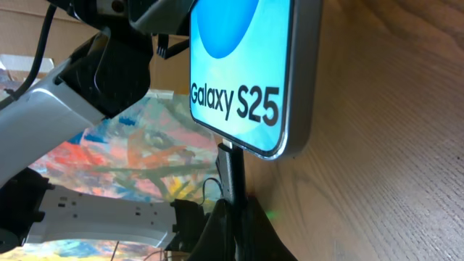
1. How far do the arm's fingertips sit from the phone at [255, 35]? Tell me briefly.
The phone at [255, 35] lies roughly 6.8 centimetres from the fingertips.
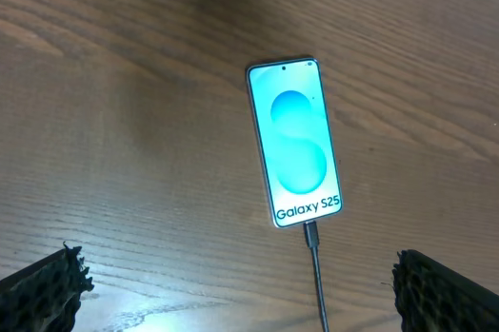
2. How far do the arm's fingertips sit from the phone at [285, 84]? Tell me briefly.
The phone at [285, 84] lies roughly 21.1 centimetres from the fingertips.
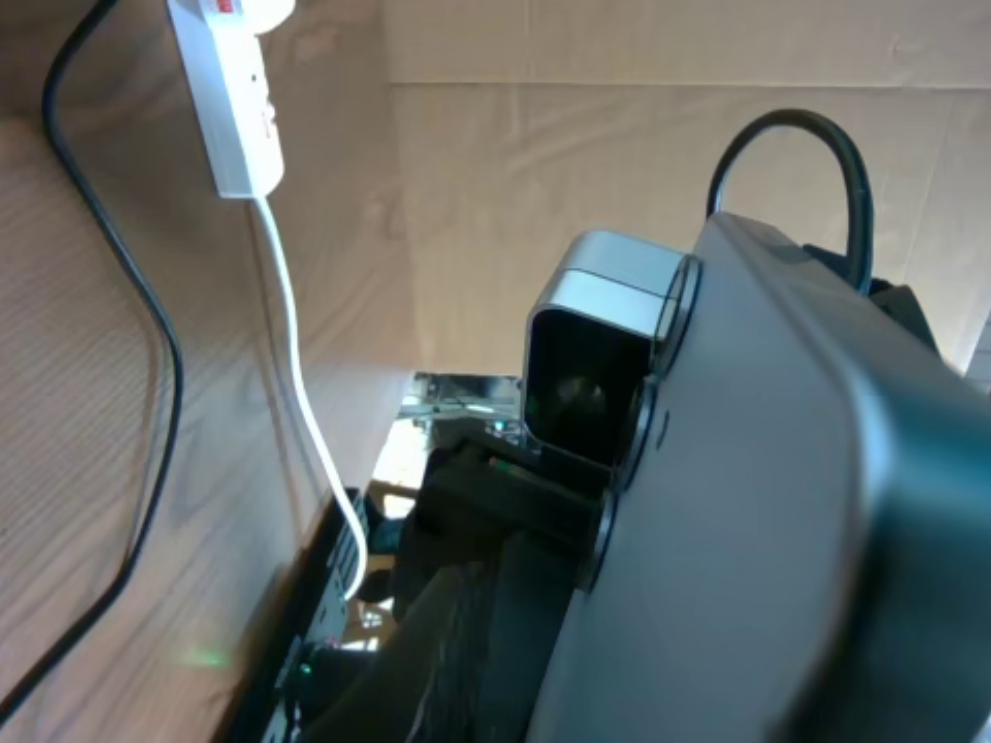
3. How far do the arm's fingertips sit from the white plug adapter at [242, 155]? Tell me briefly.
The white plug adapter at [242, 155] lies roughly 41.3 centimetres from the fingertips.
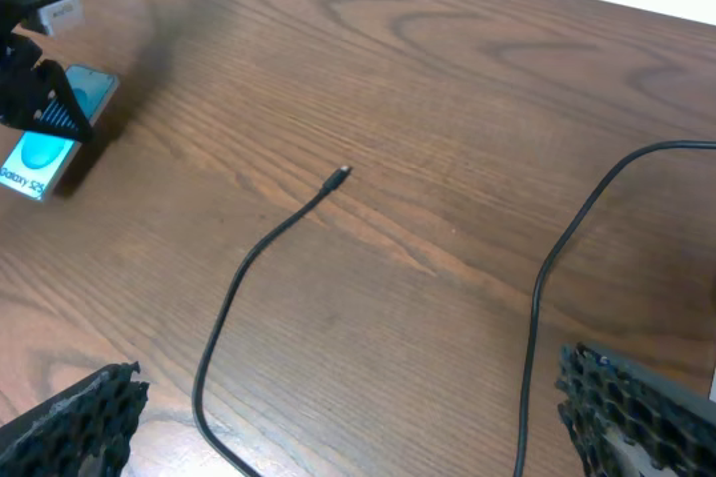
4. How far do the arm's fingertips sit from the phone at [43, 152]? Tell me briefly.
The phone at [43, 152] lies roughly 43.8 centimetres from the fingertips.
